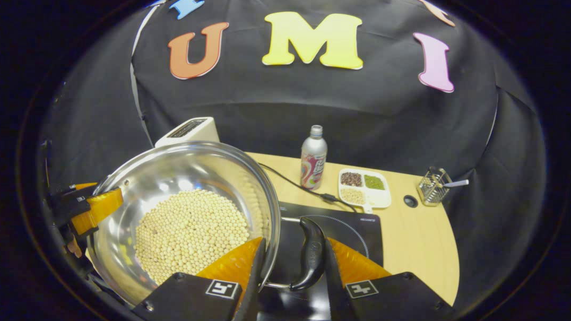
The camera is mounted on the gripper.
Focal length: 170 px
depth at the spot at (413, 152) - 57.3 cm
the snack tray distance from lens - 45.7 cm
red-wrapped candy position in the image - No red-wrapped candy in view
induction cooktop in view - Y
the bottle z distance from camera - 41.5 cm
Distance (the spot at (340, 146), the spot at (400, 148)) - 26.1 cm
